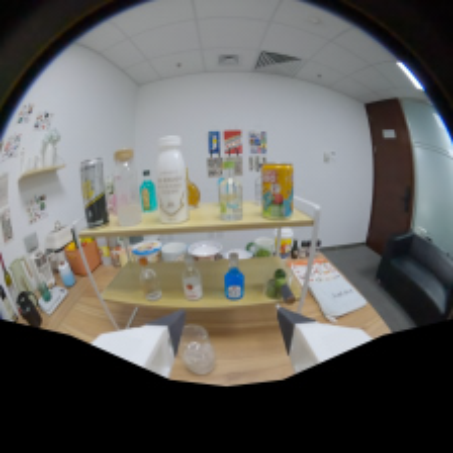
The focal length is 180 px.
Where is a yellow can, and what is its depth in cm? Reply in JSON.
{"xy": [276, 191], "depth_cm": 26.7}
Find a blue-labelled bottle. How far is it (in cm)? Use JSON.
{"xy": [233, 280], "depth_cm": 33.1}
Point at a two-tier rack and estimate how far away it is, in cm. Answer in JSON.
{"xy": [203, 221], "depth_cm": 29.7}
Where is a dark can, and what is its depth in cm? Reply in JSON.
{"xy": [94, 193], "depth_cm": 26.6}
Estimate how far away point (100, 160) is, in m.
0.265
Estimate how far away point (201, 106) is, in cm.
173.5
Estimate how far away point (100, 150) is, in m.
1.160
